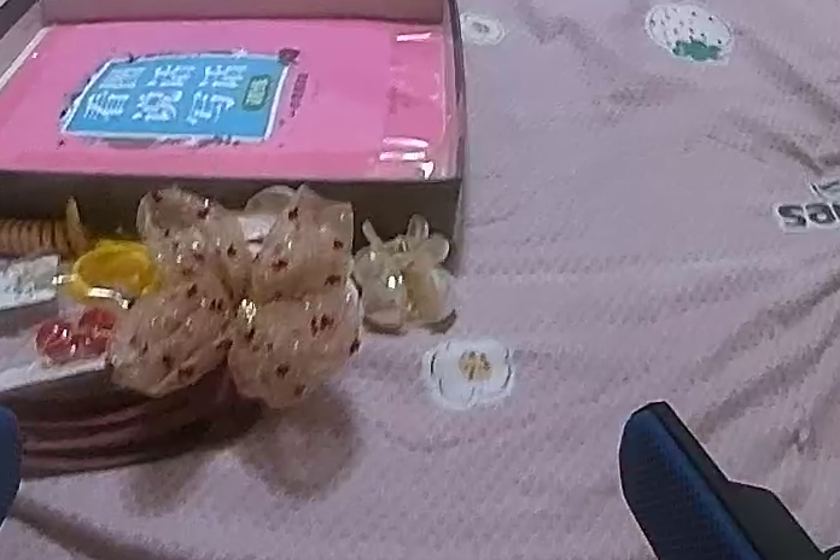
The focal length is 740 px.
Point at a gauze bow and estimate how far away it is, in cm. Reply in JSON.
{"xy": [276, 313], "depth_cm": 25.4}
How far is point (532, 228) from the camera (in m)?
0.329
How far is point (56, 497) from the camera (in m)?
0.234
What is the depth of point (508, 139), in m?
0.380
